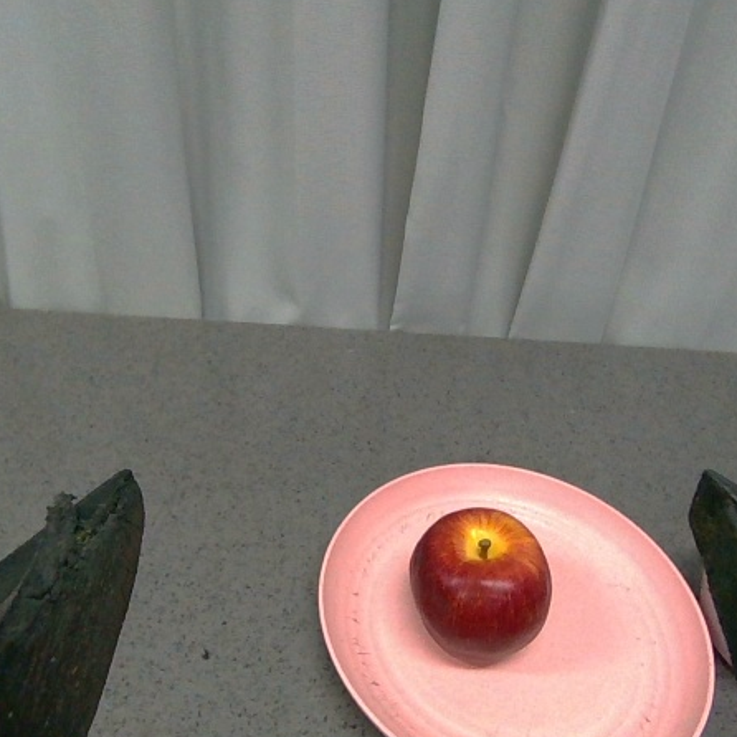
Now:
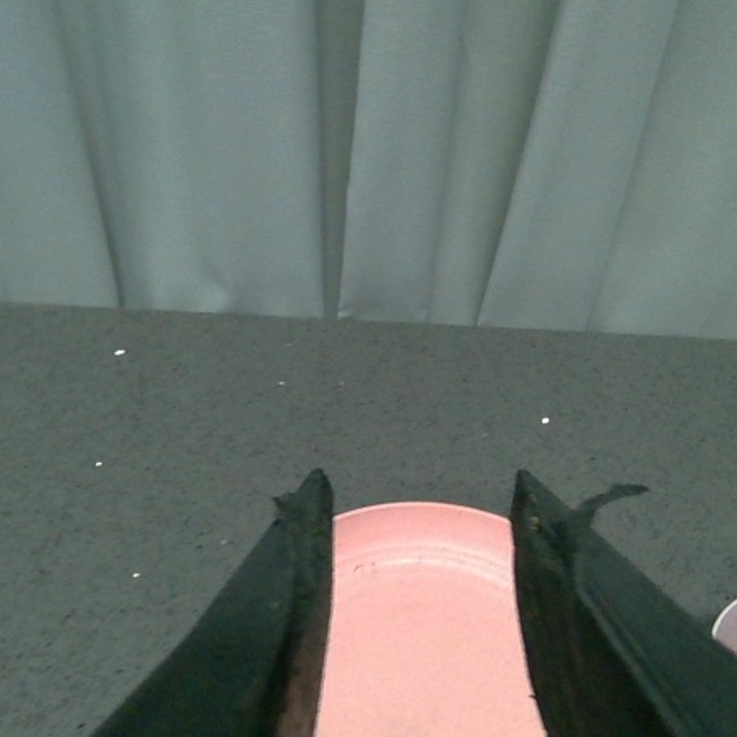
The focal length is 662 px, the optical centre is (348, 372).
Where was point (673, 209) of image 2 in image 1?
[674, 238]
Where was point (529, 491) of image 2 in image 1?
on the gripper
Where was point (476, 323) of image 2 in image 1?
[508, 335]
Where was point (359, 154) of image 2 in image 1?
[416, 191]
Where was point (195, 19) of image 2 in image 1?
[289, 82]
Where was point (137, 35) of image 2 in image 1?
[240, 94]
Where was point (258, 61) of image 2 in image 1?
[338, 116]
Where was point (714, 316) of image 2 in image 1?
[711, 330]
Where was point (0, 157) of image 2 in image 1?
[116, 191]
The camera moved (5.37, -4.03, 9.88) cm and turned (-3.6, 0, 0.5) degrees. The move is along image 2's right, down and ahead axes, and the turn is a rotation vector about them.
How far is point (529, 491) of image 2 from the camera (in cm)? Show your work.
In image 1: it moves with the camera, so can't triangulate
Depth ~ 9.1 cm
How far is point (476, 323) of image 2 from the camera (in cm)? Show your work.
In image 1: (508, 335)
Lens distortion: small
Corrected for the turn = (508, 335) rotated by (3.6, 0, -0.5) degrees = (508, 292)
Disparity in x = 508 - 476 = 32 px
Pixels from centre = 508 - 348 = 160 px
Depth = (focal length * move right - pixels from centre * move ahead) / disparity = (662 * 5.37 - 160 * 9.88) / 32 = (3554.94 - 1580.8) / 32 = 1974.14 / 32 = 61.7 cm
